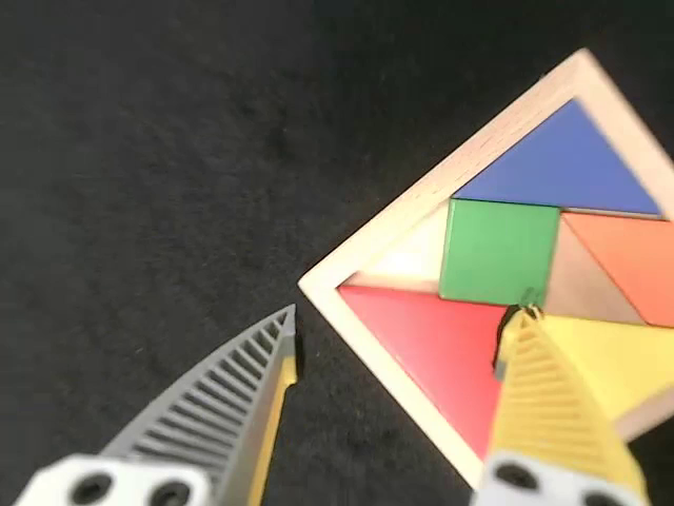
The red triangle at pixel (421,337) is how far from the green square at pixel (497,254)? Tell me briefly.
Roughly 0.040 m in a straight line.
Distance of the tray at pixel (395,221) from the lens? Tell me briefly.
Roughly 0.165 m.
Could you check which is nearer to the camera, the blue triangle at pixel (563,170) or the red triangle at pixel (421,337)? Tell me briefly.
The blue triangle, I think.
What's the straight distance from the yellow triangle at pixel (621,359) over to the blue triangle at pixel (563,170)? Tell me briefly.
~0.068 m
